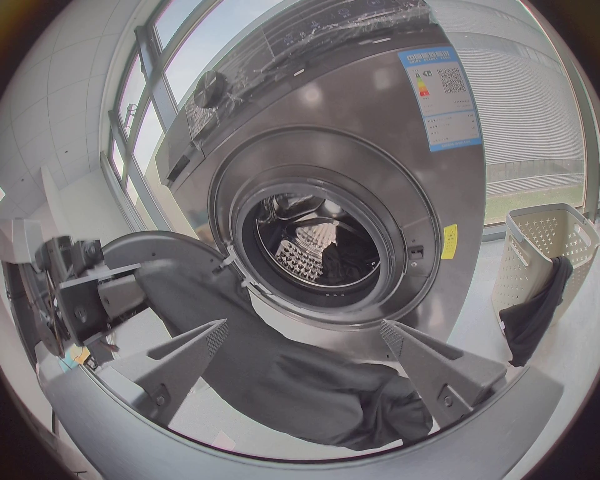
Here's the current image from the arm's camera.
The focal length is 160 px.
The real-world distance between the spot at pixel [178, 161] and the spot at pixel [287, 305] is approximately 435 millimeters.
From the camera's viewpoint, the farther of the spot at pixel [158, 162] and the spot at pixel [166, 217] is the spot at pixel [166, 217].
The spot at pixel [438, 312] lies at roughly 237 millimeters from the camera.
